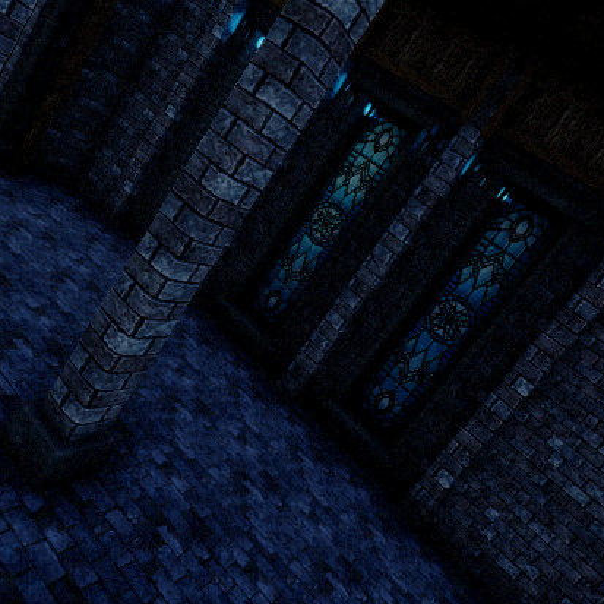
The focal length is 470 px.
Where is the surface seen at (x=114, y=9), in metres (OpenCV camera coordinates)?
(-3.81, -6.04, 9.88)

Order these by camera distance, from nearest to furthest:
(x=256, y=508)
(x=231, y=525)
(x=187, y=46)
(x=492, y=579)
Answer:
1. (x=231, y=525)
2. (x=256, y=508)
3. (x=492, y=579)
4. (x=187, y=46)

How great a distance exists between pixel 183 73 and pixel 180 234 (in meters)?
7.88

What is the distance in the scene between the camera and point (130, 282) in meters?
4.16

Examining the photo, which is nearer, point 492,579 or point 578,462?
point 578,462

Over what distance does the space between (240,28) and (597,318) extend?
29.4 feet

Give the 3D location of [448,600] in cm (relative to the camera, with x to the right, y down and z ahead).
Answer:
(209, 421, 655)

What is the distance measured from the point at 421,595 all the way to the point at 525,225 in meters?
5.75

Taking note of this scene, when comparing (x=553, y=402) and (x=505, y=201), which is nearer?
(x=553, y=402)

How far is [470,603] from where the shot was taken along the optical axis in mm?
6781

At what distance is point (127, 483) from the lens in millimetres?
5177

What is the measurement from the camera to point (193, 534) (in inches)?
200

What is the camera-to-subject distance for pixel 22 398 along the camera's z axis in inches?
211

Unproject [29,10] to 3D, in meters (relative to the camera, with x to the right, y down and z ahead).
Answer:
(-3.14, -3.40, 5.66)

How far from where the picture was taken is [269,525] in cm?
582

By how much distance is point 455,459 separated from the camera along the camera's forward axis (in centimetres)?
734

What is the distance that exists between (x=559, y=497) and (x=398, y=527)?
2467mm

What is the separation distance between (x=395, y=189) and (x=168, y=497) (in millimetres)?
5989

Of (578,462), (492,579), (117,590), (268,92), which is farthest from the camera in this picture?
(492,579)

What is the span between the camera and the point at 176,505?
5289 mm

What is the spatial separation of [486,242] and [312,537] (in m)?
5.30

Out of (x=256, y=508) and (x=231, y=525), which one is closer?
(x=231, y=525)

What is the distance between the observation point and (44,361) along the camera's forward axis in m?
6.04
